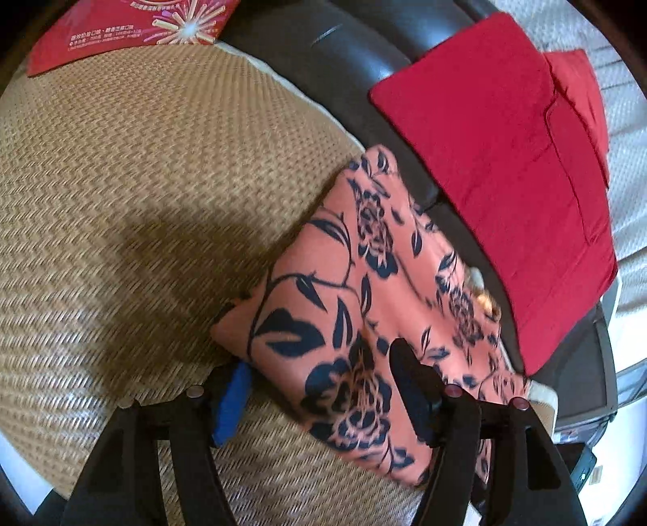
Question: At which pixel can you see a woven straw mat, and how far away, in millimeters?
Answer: [141, 182], 111 millimeters

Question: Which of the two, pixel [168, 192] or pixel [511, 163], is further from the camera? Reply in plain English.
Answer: Pixel [511, 163] is more distant.

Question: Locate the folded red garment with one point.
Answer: [497, 161]

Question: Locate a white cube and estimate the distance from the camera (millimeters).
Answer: I can't answer that: there isn't a white cube in the photo.

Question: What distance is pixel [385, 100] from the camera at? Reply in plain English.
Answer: 319 millimeters.

